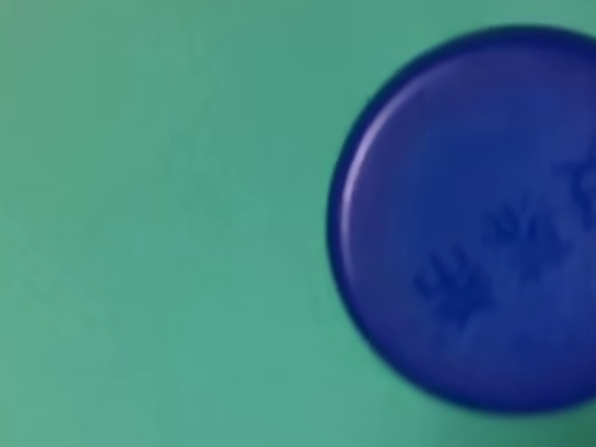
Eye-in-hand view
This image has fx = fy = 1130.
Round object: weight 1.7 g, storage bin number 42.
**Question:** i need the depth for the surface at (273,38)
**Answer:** 12.7 inches.

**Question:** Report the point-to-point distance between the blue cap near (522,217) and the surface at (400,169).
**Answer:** 0.7 inches.

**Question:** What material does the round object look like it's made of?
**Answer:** It seems to be made of smooth, slightly shiny plastic.

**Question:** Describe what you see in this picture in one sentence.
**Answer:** A round, dark blue object like a lid or cap, with darker hand-drawn-looking marks on it, sits on a plain green surface and is cut off by the right edge of the photo.

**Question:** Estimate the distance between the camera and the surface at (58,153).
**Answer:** 13.1 inches.

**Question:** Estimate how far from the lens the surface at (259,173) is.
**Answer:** 12.9 inches.

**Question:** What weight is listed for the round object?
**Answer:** The listed weight is 1.7 g.

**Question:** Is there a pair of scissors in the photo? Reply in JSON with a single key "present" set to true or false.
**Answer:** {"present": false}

